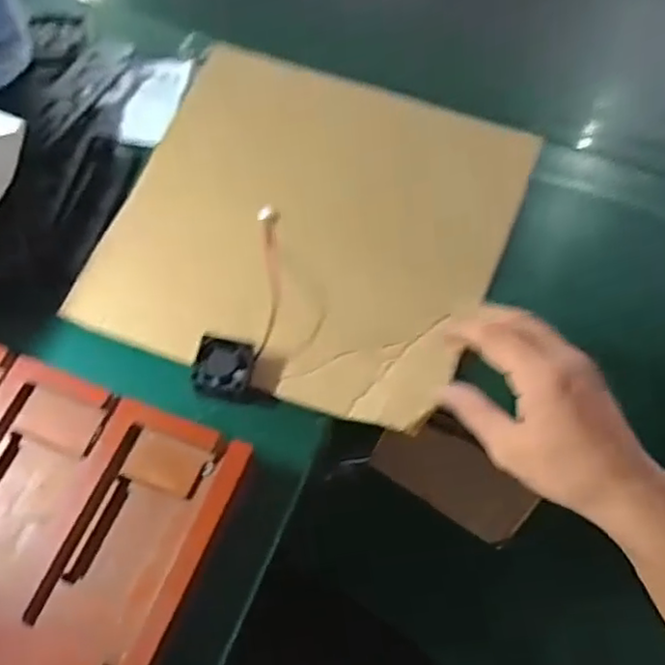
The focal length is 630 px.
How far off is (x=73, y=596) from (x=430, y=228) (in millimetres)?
398

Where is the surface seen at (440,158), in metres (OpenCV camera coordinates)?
(0.086, -0.133, 0.600)

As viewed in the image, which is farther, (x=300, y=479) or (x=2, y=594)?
(x=300, y=479)

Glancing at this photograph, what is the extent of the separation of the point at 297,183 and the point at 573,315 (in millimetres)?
295

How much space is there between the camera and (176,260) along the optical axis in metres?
0.54

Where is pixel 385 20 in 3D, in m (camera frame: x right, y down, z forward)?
(0.070, -0.443, 1.127)

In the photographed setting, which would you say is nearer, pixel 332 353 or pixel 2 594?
pixel 2 594

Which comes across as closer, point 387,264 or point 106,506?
point 106,506

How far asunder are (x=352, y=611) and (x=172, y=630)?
223 millimetres

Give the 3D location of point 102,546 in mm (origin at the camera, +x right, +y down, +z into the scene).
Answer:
(-149, 138, 376)

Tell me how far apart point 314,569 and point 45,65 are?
51.1 cm

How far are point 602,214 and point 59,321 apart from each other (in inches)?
18.73

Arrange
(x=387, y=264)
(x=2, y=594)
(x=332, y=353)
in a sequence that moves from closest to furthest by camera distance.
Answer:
(x=2, y=594) → (x=332, y=353) → (x=387, y=264)

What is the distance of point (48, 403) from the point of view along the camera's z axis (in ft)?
1.40

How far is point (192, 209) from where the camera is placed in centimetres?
56.1

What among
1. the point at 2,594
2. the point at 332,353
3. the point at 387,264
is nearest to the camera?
the point at 2,594

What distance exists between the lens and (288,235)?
54.8 cm

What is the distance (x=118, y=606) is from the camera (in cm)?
35.3

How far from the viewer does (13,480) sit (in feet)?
1.33

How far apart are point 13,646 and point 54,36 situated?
0.54 meters

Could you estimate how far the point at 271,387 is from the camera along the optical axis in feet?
1.53

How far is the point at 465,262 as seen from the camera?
534mm

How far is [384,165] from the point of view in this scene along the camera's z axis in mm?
600
